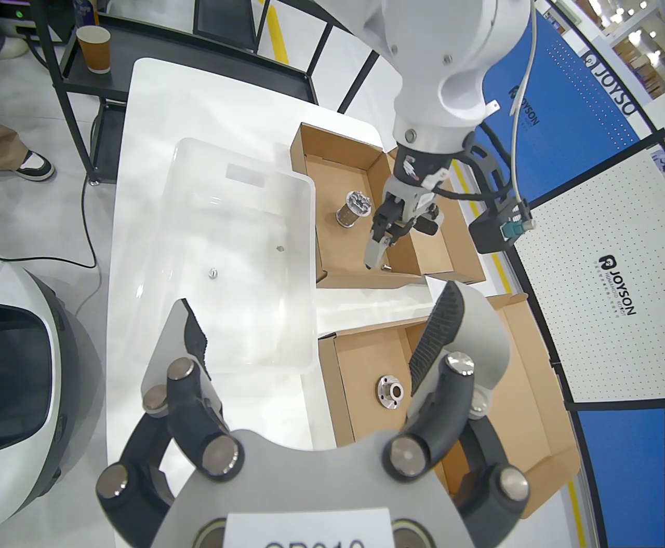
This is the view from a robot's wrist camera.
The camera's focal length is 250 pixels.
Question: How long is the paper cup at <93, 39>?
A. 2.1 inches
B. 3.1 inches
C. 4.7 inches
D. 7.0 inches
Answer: C

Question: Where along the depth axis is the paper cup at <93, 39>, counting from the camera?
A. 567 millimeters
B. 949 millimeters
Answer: A

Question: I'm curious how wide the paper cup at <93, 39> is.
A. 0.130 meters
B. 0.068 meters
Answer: B

